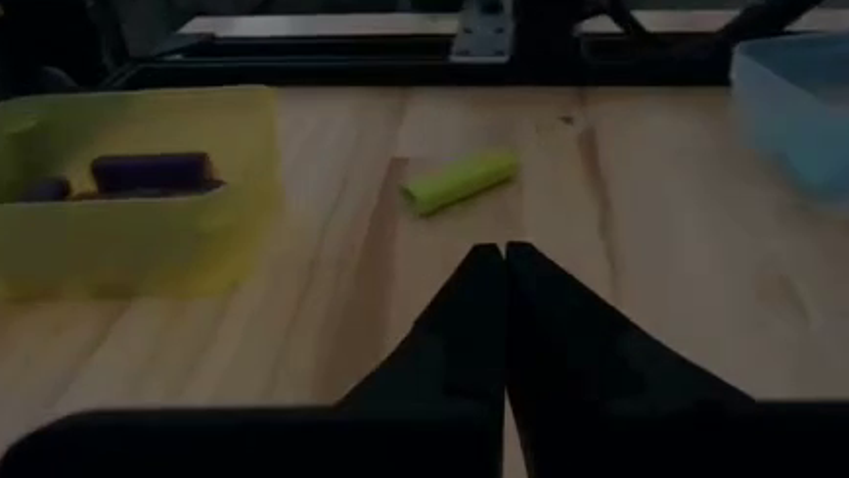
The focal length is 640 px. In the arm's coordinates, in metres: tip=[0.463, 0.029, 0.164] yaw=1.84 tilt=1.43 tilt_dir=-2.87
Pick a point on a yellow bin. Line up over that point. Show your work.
Yellow bin: pixel (0, 247)
Where the gripper would land: below the image
Offset right in the image ≈ -0.238 m
Offset up in the image ≈ 0.168 m
Image right, in the arm's axes = (cos(yaw), sin(yaw)) = (cos(1.84), sin(1.84)) = (-0.266, 0.964)
Image up, in the arm's axes = (-sin(yaw), cos(yaw)) = (-0.964, -0.266)
Move = offset right · image right + offset up · image up = -0.238 · (-0.266, 0.964) + 0.168 · (-0.964, -0.266) = (-0.099, -0.274) m
Target = tip + move = (0.463, 0.029) + (-0.099, -0.274) = (0.364, -0.245) m
Length of the move = √((-0.099)² + (-0.274)²) = 0.291 m
Lined up before the move (within 0.02 m)? 0.291 ≥ 0.02, so no
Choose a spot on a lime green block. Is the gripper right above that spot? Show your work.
Lime green block: pixel (474, 175)
Where the gripper would land: below the image
Offset right in the image ≈ 0.002 m
Offset up in the image ≈ 0.263 m
Image right, in the arm's axes = (cos(yaw), sin(yaw)) = (cos(1.84), sin(1.84)) = (-0.266, 0.964)
Image up, in the arm's axes = (-sin(yaw), cos(yaw)) = (-0.964, -0.266)
Move = offset right · image right + offset up · image up = 0.002 · (-0.266, 0.964) + 0.263 · (-0.964, -0.266) = (-0.254, -0.068) m
Target = tip + move = (0.463, 0.029) + (-0.254, -0.068) = (0.209, -0.039) m
Length of the move = √((-0.254)² + (-0.068)²) = 0.263 m
Lined up (within 0.02 m)? 0.263 ≥ 0.02, so no
